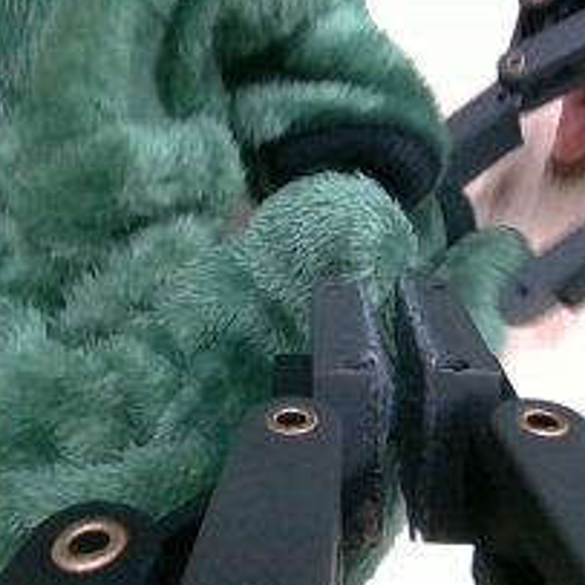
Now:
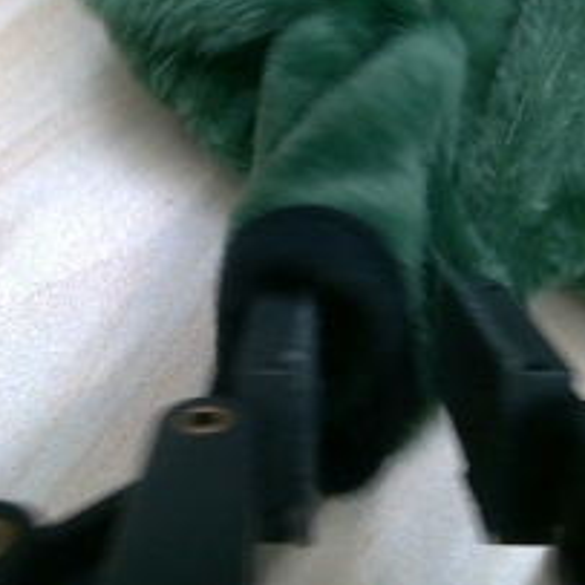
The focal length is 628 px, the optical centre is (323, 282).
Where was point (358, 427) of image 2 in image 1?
moved
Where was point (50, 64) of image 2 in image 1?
out of view
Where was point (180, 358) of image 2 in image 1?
out of view
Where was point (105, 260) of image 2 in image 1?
out of view
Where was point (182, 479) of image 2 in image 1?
on the gripper
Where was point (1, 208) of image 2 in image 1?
out of view
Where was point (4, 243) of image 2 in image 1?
out of view
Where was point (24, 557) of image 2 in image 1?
on the gripper
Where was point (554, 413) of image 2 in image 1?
on the gripper
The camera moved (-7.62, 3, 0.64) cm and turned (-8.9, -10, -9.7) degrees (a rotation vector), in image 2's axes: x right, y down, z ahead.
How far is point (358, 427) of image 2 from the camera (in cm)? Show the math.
Same point in image 1: it moved, so can't triangulate
Depth by eye ~ 9.0 cm
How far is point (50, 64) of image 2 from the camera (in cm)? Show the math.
Same point in image 1: out of view, so can't triangulate
Depth by eye ~ 12.8 cm
